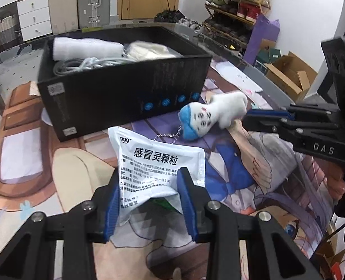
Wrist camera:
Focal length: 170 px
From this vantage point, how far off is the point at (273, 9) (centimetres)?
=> 105
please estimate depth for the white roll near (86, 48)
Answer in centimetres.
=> 17
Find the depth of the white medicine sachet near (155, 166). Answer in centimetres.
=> 13
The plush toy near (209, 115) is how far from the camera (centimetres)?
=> 17
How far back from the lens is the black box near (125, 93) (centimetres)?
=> 15
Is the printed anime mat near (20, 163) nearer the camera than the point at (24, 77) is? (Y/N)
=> Y.
